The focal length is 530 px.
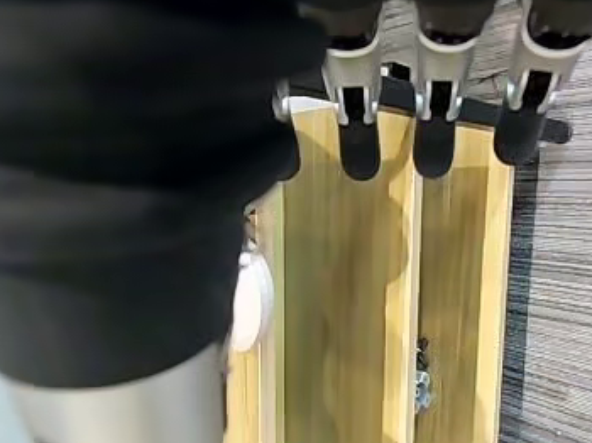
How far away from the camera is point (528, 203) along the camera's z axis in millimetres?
725

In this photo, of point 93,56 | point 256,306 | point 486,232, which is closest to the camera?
point 93,56

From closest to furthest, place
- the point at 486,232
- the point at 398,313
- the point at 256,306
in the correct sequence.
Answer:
the point at 256,306, the point at 398,313, the point at 486,232

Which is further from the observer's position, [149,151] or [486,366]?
[486,366]

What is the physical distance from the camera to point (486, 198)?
66.1cm

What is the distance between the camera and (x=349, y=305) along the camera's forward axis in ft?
1.921

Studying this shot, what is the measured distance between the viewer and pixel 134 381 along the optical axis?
5.6 centimetres

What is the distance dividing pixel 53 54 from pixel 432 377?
2.462 feet

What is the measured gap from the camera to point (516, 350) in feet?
2.414

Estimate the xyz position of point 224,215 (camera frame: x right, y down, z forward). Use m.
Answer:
(-0.007, -0.001, 0.057)

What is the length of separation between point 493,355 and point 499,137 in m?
0.563

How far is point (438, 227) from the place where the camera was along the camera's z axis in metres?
0.713

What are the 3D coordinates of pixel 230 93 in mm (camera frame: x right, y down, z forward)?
(-6, -12, 53)

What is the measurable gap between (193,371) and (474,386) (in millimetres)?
694

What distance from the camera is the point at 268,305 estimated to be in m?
0.385

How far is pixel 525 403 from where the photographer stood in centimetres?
72.4

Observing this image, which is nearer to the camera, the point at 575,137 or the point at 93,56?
the point at 93,56

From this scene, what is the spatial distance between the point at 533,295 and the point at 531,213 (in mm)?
114

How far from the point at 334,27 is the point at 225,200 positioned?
0.074m

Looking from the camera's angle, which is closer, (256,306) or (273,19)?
(273,19)

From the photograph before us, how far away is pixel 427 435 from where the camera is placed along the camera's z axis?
2.401 ft

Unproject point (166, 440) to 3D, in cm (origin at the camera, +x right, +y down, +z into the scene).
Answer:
(-1.5, 2.5, 6.0)

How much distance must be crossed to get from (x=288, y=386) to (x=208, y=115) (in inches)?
26.19
